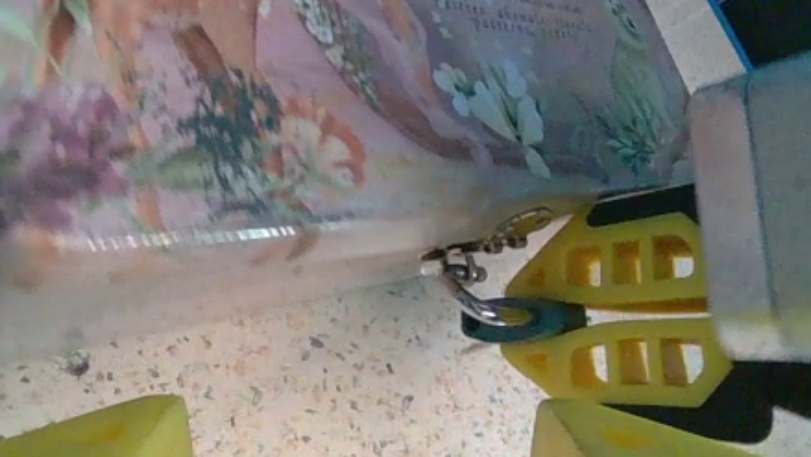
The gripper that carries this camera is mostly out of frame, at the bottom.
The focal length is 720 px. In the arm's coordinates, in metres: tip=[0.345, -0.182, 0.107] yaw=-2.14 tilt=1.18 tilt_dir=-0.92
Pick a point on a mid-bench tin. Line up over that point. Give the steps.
Mid-bench tin: at (222, 6)
Spot straight below the gripper: (306, 450)
Gap right in the image ≈ -0.024 m
Gap up in the image ≈ 0.070 m
Image right, in the arm's axes = (cos(yaw), sin(yaw)) = (cos(-2.14), sin(-2.14)) = (-0.539, -0.842)
Image up, in the arm's axes = (-sin(yaw), cos(yaw)) = (0.842, -0.539)
Move = gap right * image right + gap up * image up = -0.024 * (-0.539, -0.842) + 0.070 * (0.842, -0.539) = (0.072, -0.018) m
Goal = tip + move = (0.345, -0.182) + (0.072, -0.018) = (0.417, -0.200) m
Distance to move = sqrt(0.072^2 + (-0.018)^2) = 0.074 m
Lined up already (within 0.02 m)? 0.074 >= 0.02, so no
